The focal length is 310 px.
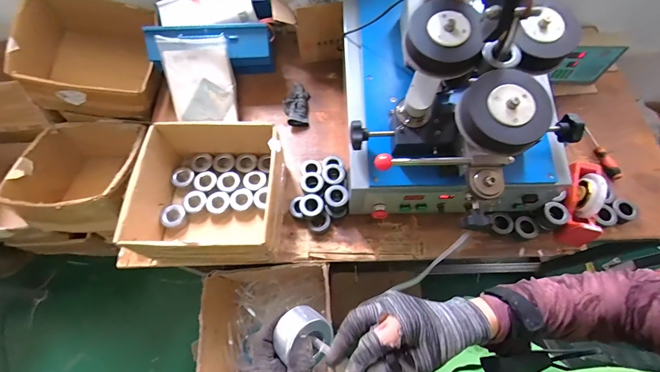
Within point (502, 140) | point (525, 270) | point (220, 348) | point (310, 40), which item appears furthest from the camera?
point (525, 270)

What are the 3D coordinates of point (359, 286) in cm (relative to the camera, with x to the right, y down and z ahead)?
(12.9, 43.8, 136.4)

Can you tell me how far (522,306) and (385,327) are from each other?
154mm

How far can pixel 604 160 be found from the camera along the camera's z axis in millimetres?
895

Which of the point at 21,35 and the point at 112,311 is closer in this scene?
the point at 21,35

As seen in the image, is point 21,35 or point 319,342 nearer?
point 319,342

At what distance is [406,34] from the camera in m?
0.561

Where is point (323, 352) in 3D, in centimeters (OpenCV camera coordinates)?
(-0.7, 17.7, 33.4)

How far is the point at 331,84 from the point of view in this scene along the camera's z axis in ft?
3.459

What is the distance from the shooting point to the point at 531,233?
2.624 ft

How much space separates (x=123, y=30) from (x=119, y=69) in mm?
121

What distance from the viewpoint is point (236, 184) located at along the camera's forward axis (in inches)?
33.66

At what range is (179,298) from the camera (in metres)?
1.415

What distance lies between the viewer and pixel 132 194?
0.706 metres

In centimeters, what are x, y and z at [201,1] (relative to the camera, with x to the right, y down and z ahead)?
(-38.1, -54.7, 92.8)

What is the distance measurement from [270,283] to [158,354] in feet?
2.498

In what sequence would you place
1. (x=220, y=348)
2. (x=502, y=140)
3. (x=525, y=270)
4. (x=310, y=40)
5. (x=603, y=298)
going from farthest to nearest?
1. (x=525, y=270)
2. (x=310, y=40)
3. (x=220, y=348)
4. (x=502, y=140)
5. (x=603, y=298)

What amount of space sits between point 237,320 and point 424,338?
2.539ft

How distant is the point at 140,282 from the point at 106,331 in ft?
0.761

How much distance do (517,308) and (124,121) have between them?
1.199 metres

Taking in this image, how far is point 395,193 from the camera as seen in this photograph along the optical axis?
2.469 ft

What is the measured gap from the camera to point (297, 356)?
321mm

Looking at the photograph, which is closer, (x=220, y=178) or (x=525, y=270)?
(x=220, y=178)
